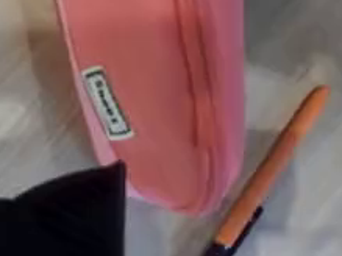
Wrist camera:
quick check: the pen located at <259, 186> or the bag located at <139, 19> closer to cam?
the bag
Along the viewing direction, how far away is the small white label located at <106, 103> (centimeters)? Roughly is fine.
around 27 centimeters
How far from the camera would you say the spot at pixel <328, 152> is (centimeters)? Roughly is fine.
around 36 centimeters
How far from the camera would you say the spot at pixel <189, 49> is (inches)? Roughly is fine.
around 9 inches
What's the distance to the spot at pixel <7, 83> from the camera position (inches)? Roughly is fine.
around 12 inches
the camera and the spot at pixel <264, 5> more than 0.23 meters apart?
yes
